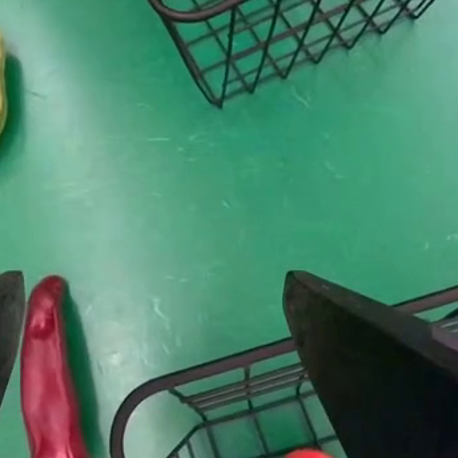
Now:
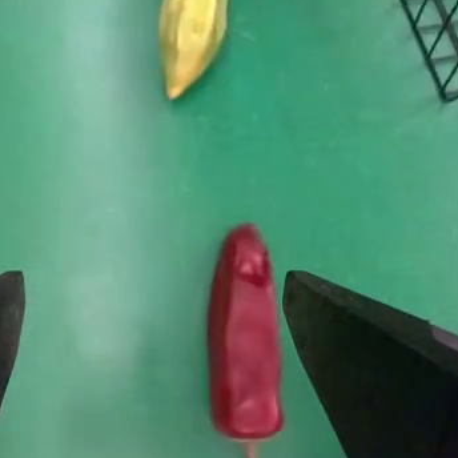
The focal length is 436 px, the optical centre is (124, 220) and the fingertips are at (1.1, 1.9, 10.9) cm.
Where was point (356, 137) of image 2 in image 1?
[143, 164]
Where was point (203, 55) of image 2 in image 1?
out of view
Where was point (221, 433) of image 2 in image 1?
out of view
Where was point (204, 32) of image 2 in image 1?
out of view
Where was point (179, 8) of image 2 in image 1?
out of view
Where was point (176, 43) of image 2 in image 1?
out of view
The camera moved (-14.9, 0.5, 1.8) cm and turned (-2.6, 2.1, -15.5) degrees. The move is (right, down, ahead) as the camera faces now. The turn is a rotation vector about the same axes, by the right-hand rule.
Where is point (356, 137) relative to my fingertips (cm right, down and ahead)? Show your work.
In image 1: (143, 164)
Lens distortion: small
Corrected for the turn = (143, 164) rotated by (2.6, -2.1, 15.5) degrees = (144, 149)
Disparity in x = 144 - 356 = -212 px
Pixels from centre = 144 - 124 = 20 px
Depth = (focal length * move right - pixels from centre * move ahead) / disparity = (436 * (-14.9) - 20 * 1.8) / (-212) = (-6496.4 - 36) / (-212) = -6532.4 / (-212) = 30.8 cm
Right of the camera: about 16.6 cm
Down from the camera: about -5.9 cm
Offset = (right, down, depth) - fingertips = (16.6, -5.9, 30.8) - (1.1, 1.9, 10.9) = (15.5, -7.8, 19.9) cm
Would closing now pinch that exact spot? no
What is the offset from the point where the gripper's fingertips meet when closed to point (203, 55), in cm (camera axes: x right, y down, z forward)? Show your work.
In image 1: out of view, so can't triangulate
Depth: about 29.7 cm
Right of the camera = (x - centre x) * depth / focal length = (203 - 124) * 29.7 / 436 = 5.4 cm
Down from the camera = (y - centre y) * depth / focal length = (55 - 220) * 29.7 / 436 = -11.2 cm
Offset = (right, down, depth) - fingertips = (5.4, -11.2, 29.7) - (1.1, 1.9, 10.9) = (4.3, -13.1, 18.8) cm
Would closing now pinch that exact spot? no
